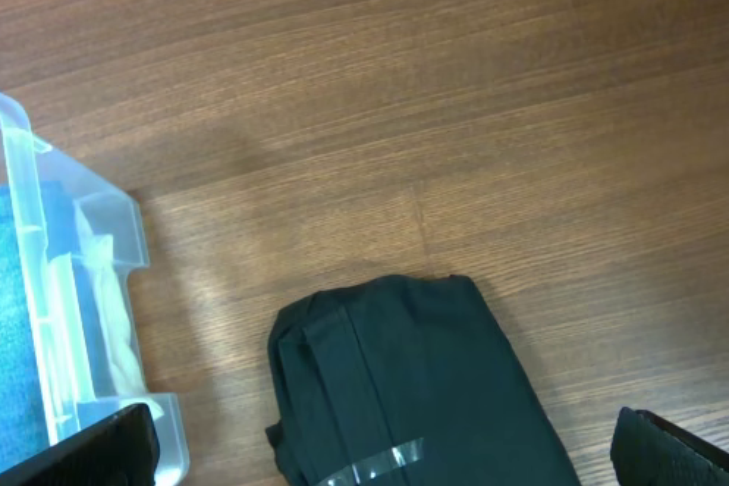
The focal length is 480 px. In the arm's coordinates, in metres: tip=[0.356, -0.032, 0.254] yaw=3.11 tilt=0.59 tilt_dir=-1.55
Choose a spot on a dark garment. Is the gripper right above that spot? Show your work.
Dark garment: at (395, 366)
Spot straight below the gripper: (409, 361)
Offset right in the picture: about -0.009 m
Offset up in the picture: about -0.002 m
Picture right, in the arm's axes = (cos(yaw), sin(yaw)) = (cos(3.11), sin(3.11)) = (-1.000, 0.032)
Picture up, in the arm's axes = (-sin(yaw), cos(yaw)) = (-0.032, -1.000)
Move = offset right * picture right + offset up * picture up = -0.009 * (-1.000, 0.032) + (-0.002) * (-0.032, -1.000) = (0.009, 0.002) m
New position = tip + move = (0.356, -0.032) + (0.009, 0.002) = (0.365, -0.030) m
Length of the move = sqrt(0.009^2 + 0.002^2) = 0.009 m
Lined up (within 0.02 m)? 0.009 < 0.02, so yes
